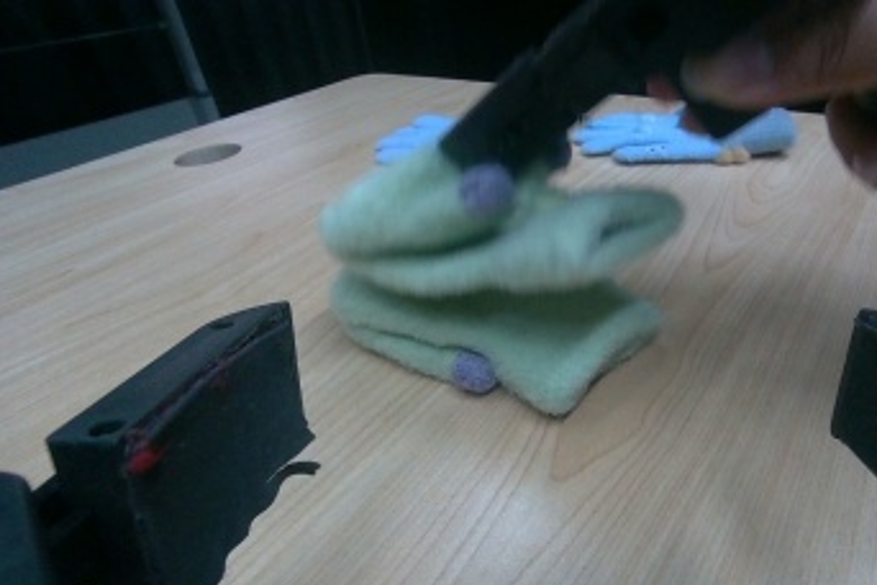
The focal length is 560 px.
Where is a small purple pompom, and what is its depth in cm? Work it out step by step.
Location: (485, 188)
Endpoints: (459, 194), (513, 185)
Apparent size = √((513 − 459)² + (194 − 185)²) = 55 px
True size ≈ 1.6 cm
Depth = focal length × true size ÷ apparent size = 560 × 1.6 ÷ 55 = 16.3 cm
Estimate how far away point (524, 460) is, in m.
0.17
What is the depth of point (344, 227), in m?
0.18
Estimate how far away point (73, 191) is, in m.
0.39
